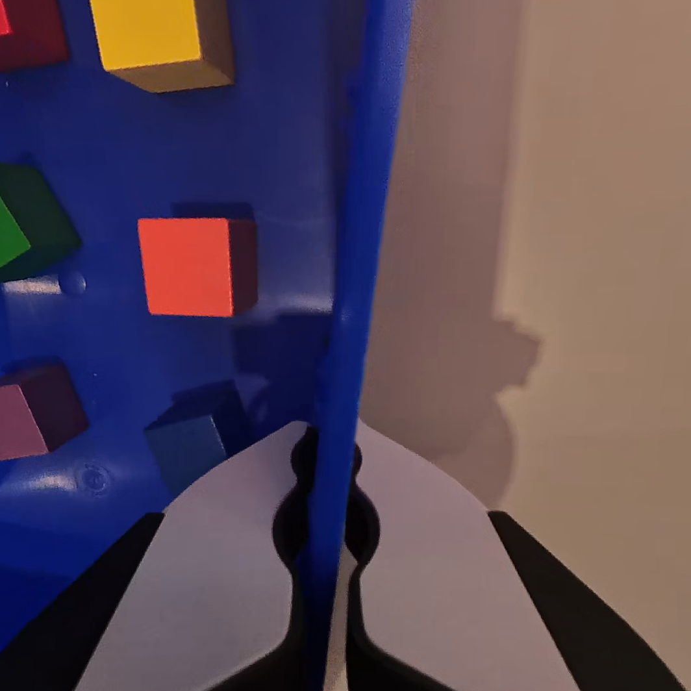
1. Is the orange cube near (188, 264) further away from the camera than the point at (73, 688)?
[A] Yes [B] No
A
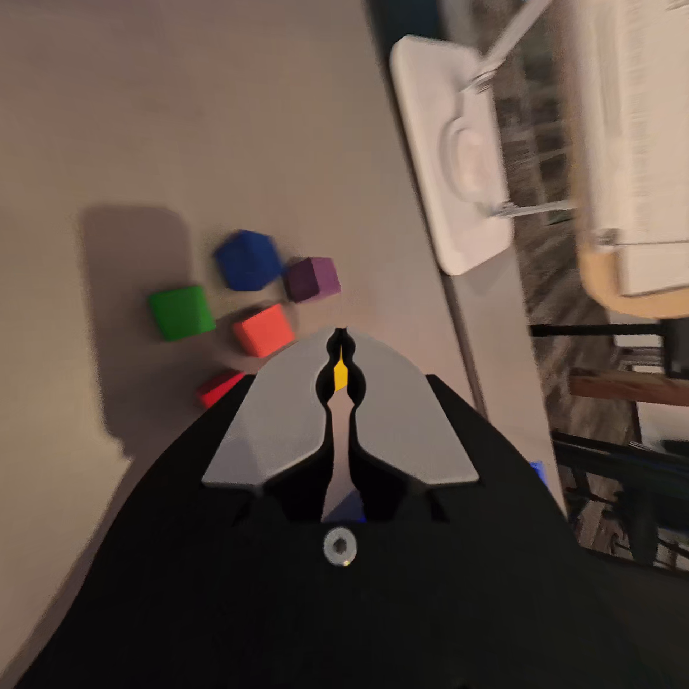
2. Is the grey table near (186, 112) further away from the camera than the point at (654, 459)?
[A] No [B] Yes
A
